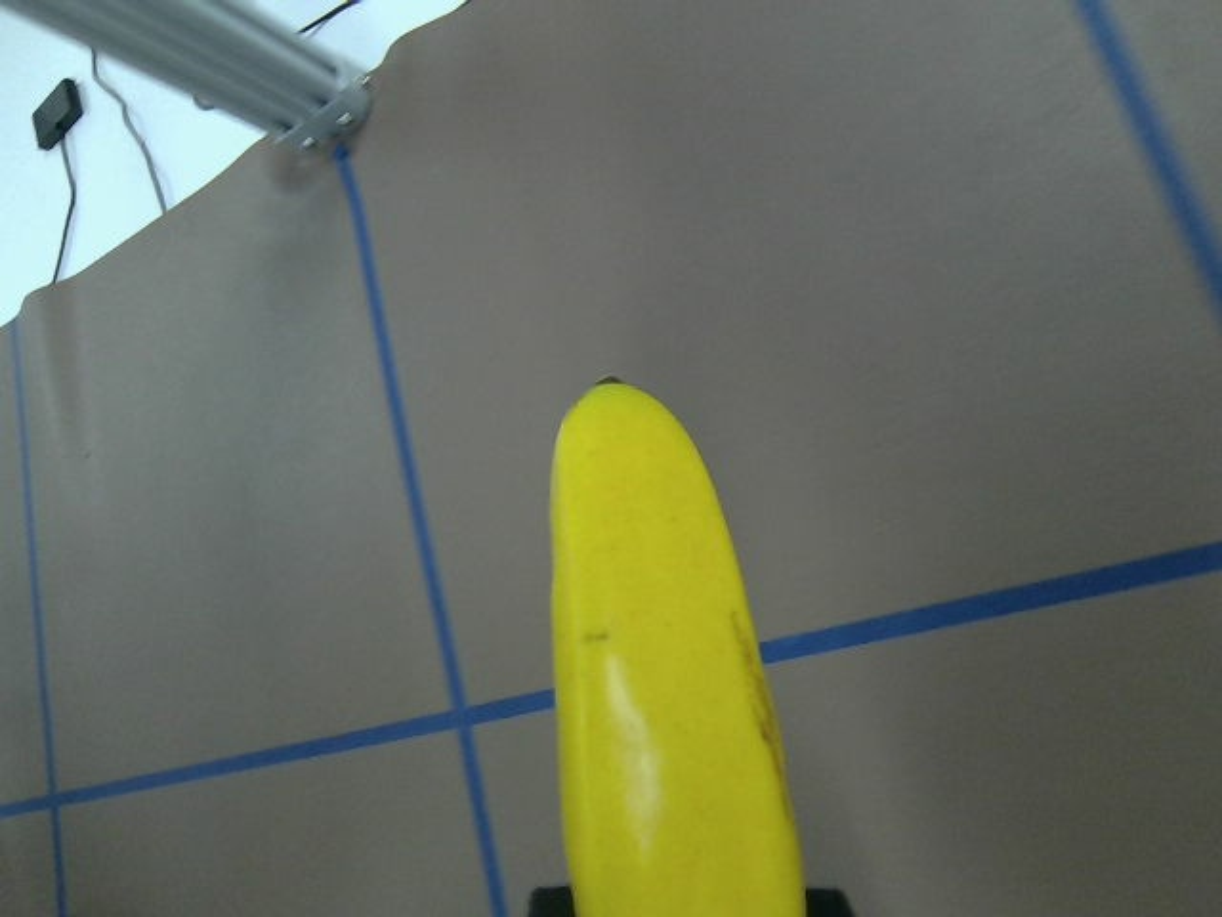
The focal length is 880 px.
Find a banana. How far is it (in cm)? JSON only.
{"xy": [673, 759], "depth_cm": 11.6}
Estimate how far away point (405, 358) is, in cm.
52.0
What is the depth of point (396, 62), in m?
0.542
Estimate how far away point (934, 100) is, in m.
0.380
